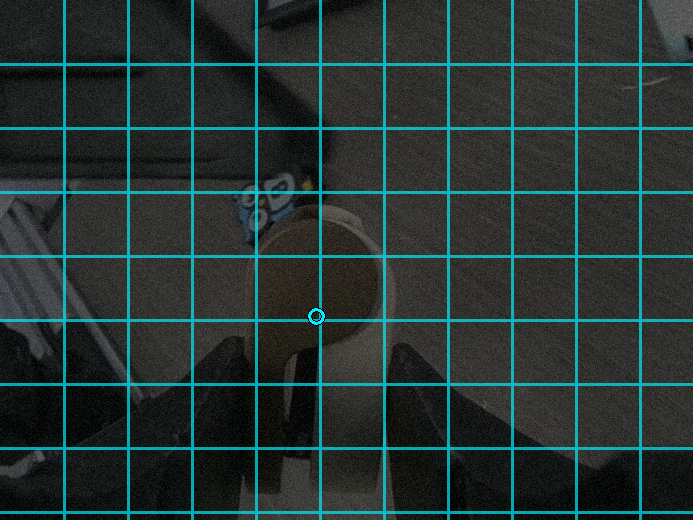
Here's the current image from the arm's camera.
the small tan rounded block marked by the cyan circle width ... 0.030 m
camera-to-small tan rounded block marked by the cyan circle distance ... 0.123 m
